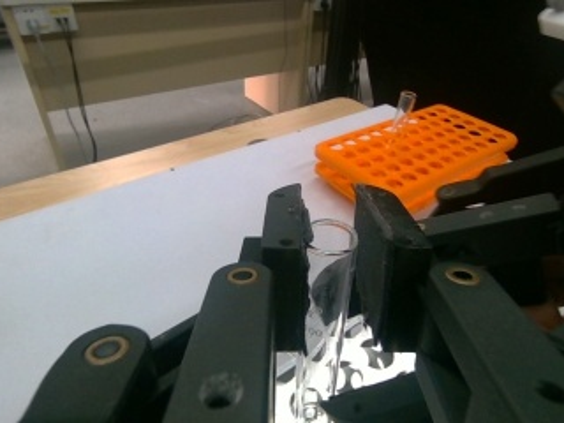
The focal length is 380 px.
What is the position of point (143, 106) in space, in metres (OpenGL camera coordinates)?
(-0.824, 0.626, -2.280)

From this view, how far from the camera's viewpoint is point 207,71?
1605 mm

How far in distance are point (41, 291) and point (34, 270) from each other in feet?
0.096

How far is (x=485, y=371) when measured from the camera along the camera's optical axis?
0.170 feet

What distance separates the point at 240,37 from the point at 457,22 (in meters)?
0.860

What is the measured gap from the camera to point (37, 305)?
0.305 m

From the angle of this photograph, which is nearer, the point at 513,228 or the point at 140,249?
the point at 513,228

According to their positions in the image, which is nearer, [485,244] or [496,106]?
[485,244]

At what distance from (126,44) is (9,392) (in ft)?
4.630

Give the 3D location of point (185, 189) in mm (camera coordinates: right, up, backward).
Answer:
(-110, 25, -440)

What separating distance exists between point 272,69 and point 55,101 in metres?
0.899

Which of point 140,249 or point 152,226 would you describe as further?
point 152,226

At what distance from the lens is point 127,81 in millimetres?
1466

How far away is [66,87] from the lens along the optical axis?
1367mm

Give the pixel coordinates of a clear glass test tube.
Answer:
(330, 291)

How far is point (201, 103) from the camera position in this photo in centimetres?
234.7

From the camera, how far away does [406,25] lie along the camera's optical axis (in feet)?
4.318

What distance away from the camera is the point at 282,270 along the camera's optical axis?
0.266 ft
